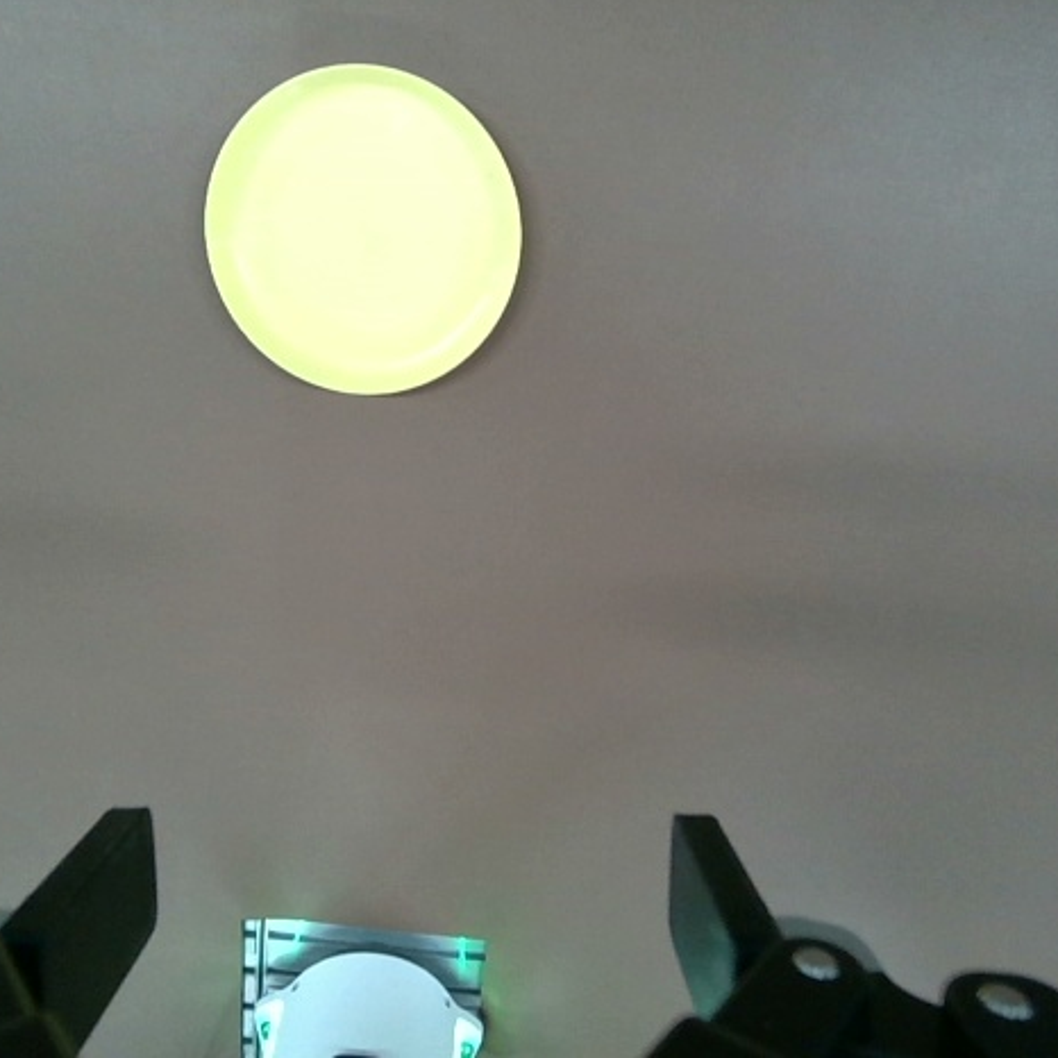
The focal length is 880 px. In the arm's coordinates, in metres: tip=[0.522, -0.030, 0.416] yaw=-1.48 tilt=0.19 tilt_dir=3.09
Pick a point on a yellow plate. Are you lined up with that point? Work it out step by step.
Yellow plate: at (362, 223)
Where the gripper would land: (473, 414)
Gap right in the image ≈ -0.065 m
Gap up in the image ≈ 0.117 m
Image right, in the arm's axes = (cos(yaw), sin(yaw)) = (cos(-1.48), sin(-1.48)) = (0.091, -0.996)
Image up, in the arm's axes = (-sin(yaw), cos(yaw)) = (0.996, 0.091)
Move = gap right * image right + gap up * image up = -0.065 * (0.091, -0.996) + 0.117 * (0.996, 0.091) = (0.111, 0.075) m
Goal = tip + move = (0.522, -0.030) + (0.111, 0.075) = (0.633, 0.045) m
Distance to move = sqrt(0.111^2 + 0.075^2) = 0.134 m
Lined up (within 0.02 m)? 0.134 >= 0.02, so no
